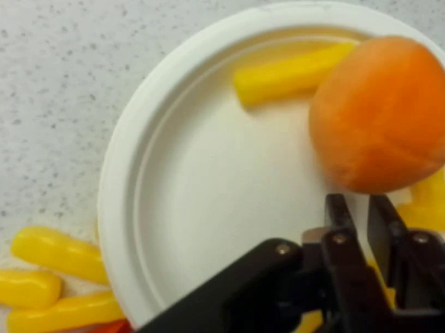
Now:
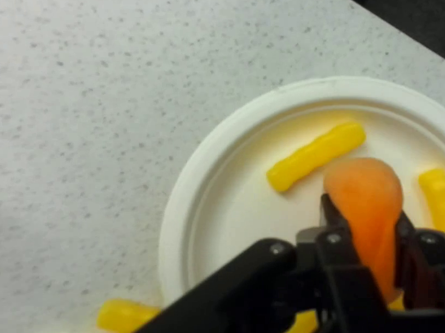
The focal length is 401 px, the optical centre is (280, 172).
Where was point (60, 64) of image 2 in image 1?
out of view
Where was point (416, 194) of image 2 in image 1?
hidden
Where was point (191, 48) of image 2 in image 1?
out of view
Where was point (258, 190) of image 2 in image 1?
[226, 117]
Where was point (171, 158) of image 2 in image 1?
[127, 67]
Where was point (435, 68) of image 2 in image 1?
[441, 11]
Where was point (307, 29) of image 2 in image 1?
out of view
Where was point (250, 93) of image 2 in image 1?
[230, 4]
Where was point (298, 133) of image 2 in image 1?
[280, 57]
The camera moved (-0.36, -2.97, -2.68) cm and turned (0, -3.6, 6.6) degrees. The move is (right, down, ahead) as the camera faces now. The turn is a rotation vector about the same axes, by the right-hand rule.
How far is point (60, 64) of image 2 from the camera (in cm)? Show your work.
Same point in image 1: out of view, so can't triangulate
Depth ≈ 18.5 cm
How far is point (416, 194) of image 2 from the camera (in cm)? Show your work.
Same point in image 1: hidden, so can't triangulate
Depth ≈ 20.5 cm
